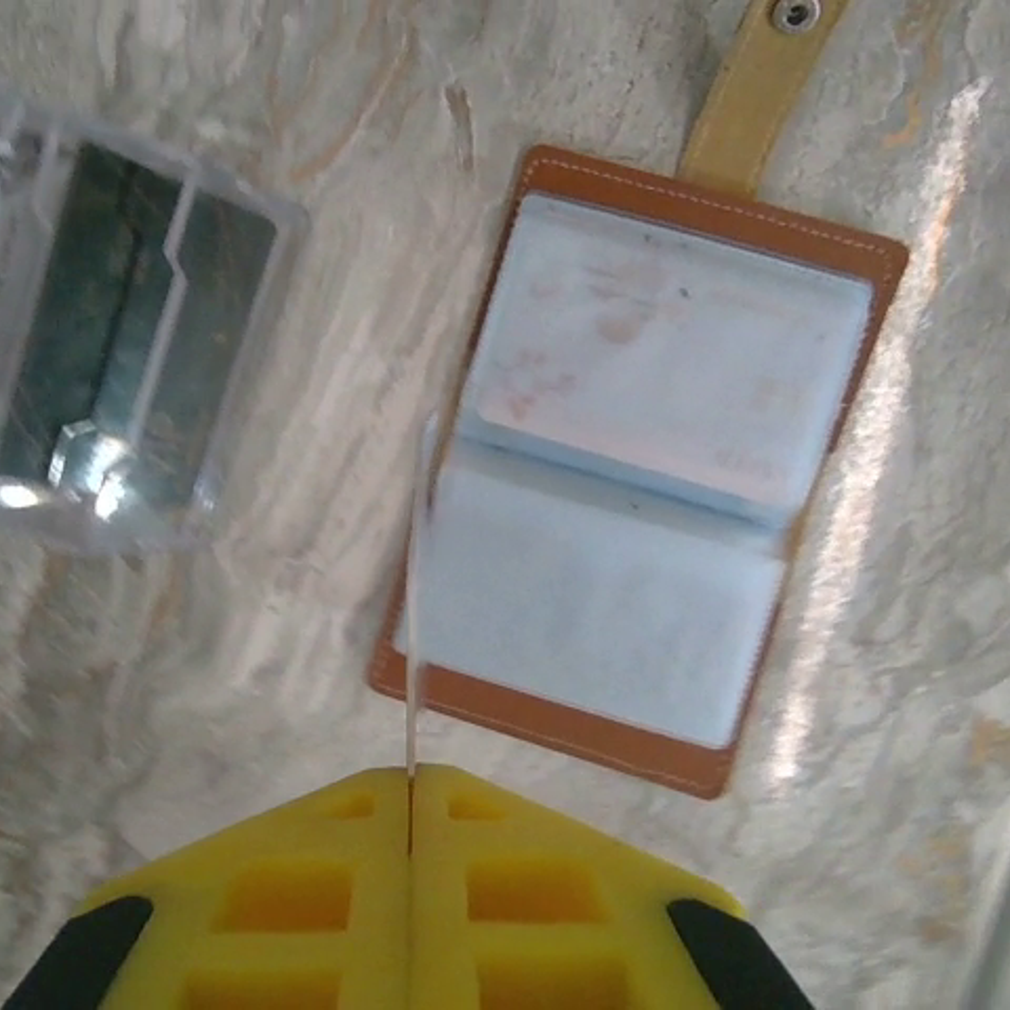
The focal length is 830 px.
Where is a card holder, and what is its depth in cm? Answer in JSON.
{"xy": [670, 348], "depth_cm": 21.8}
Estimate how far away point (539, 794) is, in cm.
25.3
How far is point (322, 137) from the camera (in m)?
0.233
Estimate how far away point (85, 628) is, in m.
0.263
